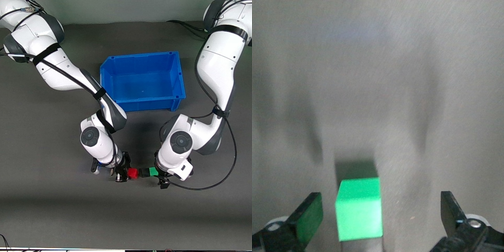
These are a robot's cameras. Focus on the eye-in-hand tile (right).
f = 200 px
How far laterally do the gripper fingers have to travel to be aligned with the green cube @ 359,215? Close to 0.017 m to the left.
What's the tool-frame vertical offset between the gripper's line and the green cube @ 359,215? Go 0.006 m down.
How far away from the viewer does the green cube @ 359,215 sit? Close to 0.159 m.
